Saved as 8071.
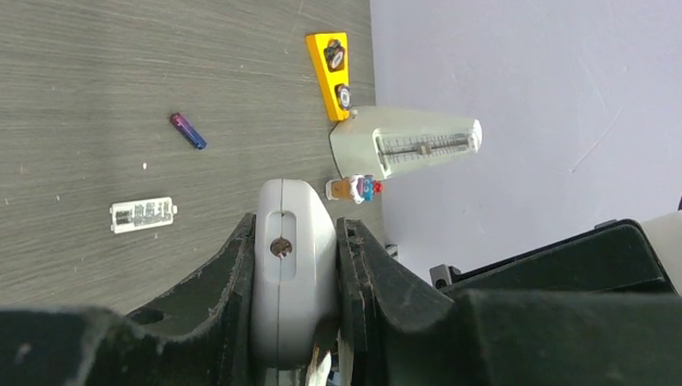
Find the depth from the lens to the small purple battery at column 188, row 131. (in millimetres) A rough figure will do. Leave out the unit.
427
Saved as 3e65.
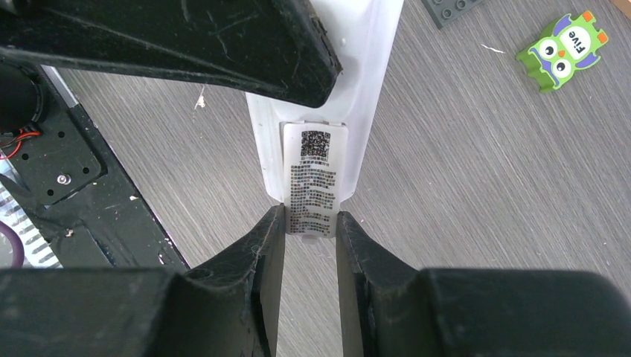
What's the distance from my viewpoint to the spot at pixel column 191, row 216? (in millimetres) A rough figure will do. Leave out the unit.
320
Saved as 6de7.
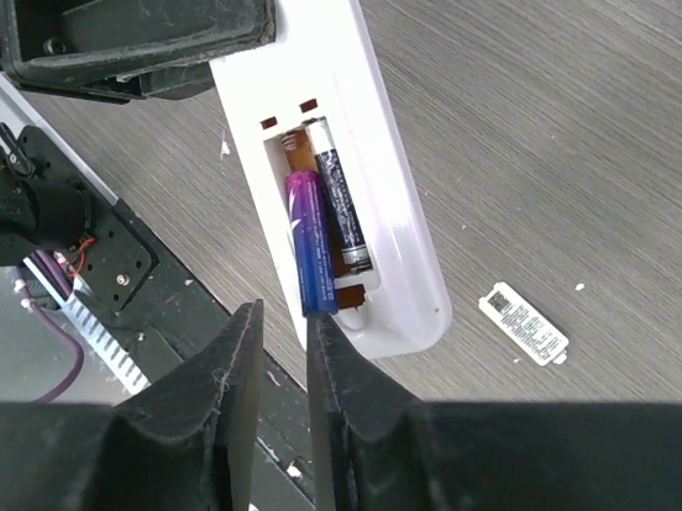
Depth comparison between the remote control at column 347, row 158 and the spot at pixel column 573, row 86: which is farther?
spot at pixel column 573, row 86
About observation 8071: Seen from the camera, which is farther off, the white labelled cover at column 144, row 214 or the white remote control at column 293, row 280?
white labelled cover
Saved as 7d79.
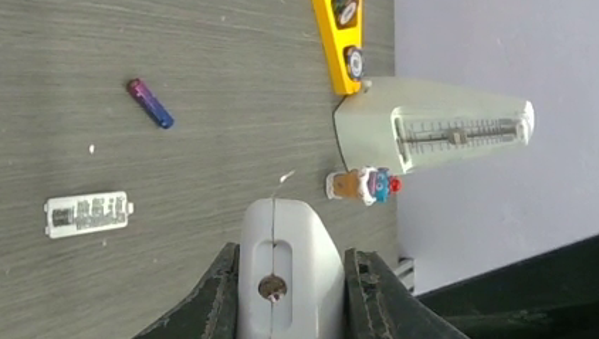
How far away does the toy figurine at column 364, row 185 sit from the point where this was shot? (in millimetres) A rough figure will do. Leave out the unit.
641
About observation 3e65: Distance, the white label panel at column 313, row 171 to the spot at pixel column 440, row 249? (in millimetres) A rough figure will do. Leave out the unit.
253
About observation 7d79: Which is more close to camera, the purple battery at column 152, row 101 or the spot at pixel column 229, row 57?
purple battery at column 152, row 101
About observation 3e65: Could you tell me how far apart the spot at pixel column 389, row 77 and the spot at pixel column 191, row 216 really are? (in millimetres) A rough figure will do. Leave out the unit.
240
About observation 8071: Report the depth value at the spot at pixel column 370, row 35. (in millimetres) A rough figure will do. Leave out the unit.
827
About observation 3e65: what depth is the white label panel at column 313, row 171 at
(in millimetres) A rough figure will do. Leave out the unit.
127
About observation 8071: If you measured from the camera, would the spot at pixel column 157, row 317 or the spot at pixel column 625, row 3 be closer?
spot at pixel column 157, row 317
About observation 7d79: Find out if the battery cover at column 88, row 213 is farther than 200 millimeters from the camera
yes
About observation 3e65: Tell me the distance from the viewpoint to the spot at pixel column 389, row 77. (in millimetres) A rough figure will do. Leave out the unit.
317
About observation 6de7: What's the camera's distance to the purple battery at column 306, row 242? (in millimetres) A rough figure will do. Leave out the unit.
154
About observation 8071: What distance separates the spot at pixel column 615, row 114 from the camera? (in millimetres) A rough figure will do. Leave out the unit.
720
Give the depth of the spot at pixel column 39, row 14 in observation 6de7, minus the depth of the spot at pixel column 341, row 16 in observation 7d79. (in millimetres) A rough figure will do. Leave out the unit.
-502
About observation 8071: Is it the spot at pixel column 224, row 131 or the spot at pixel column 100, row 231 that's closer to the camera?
spot at pixel column 100, row 231
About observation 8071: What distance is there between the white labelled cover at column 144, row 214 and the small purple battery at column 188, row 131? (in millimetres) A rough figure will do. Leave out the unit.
89
